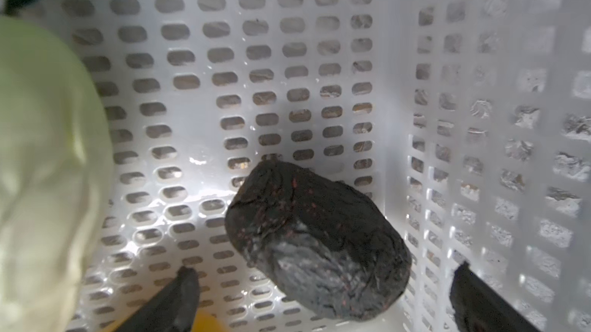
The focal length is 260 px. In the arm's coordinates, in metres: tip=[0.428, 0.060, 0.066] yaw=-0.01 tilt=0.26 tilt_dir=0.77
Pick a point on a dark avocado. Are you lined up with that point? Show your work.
Dark avocado: at (317, 244)
Where the gripper would land: (320, 270)
Error right in the image ≈ -0.001 m
Error up in the image ≈ 0.009 m
Image right, in the arm's axes = (cos(yaw), sin(yaw)) = (cos(-0.01), sin(-0.01)) = (1.000, -0.010)
Image up, in the arm's axes = (-sin(yaw), cos(yaw)) = (0.010, 1.000)
Move = error right × image right + error up × image up = -0.001 × (1.000, -0.010) + 0.009 × (0.010, 1.000) = (-0.001, 0.009) m
New position = tip + move = (0.428, 0.060) + (-0.001, 0.009) = (0.427, 0.069) m
Length of the move = √((-0.001)² + 0.009²) = 0.009 m
Lined up (within 0.02 m)? 0.009 < 0.02, so yes
